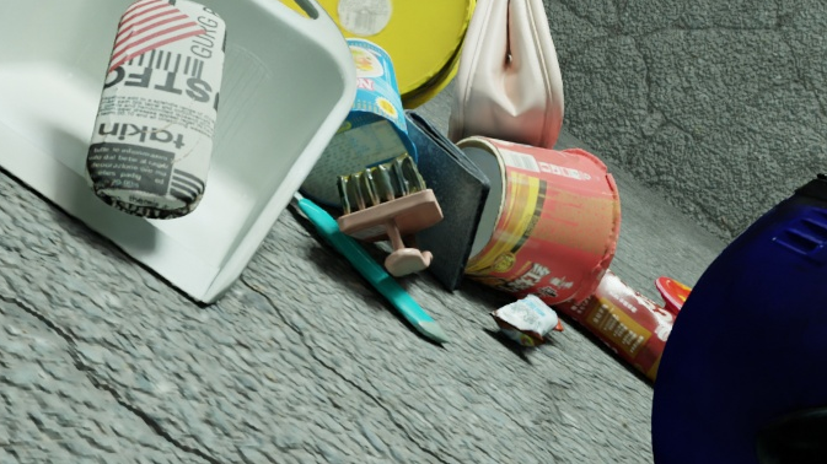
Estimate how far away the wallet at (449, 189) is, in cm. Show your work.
Edge pixels: (431, 124), (445, 288)
Physical size across the view ≈ 12.7 cm
Size in the image = √((445 - 431)² + (288 - 124)²) = 165 px
Focal length ≈ 1130 px
Distance from the camera = focal length · physical size / size in the image = 1130 · 12.7 / 165 = 87.0 cm
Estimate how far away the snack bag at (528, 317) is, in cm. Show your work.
Edge pixels: (502, 334), (554, 311)
Physical size across the view ≈ 4.2 cm
Size in the image = √((554 - 502)² + (334 - 311)²) = 57 px
Distance from the camera = focal length · physical size / size in the image = 1130 · 4.2 / 57 = 83.3 cm
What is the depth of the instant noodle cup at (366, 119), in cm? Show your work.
Edge pixels: (381, 47), (330, 209)
Physical size across the view ≈ 13.1 cm
Size in the image = √((381 - 330)² + (209 - 47)²) = 170 px
Distance from the camera = focal length · physical size / size in the image = 1130 · 13.1 / 170 = 87.1 cm
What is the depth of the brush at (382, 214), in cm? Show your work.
Edge pixels: (401, 154), (401, 277)
Physical size across the view ≈ 8.4 cm
Size in the image = 277 - 154 = 123 px
Distance from the camera = focal length · physical size / size in the image = 1130 · 8.4 / 123 = 77.2 cm
